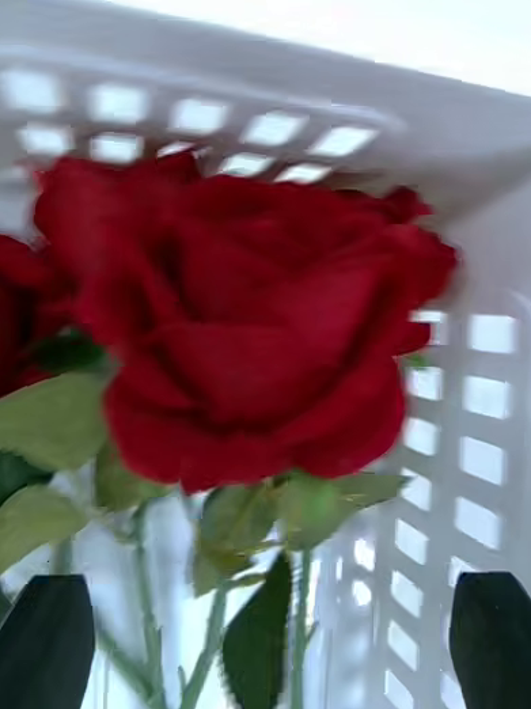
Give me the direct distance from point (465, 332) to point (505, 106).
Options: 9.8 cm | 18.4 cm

9.8 cm

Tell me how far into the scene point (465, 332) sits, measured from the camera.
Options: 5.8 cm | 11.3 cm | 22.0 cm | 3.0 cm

22.0 cm

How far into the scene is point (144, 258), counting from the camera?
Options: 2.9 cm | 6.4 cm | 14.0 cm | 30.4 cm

14.0 cm

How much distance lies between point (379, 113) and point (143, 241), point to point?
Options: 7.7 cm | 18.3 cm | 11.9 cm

7.7 cm

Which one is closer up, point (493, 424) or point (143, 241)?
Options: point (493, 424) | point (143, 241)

point (143, 241)

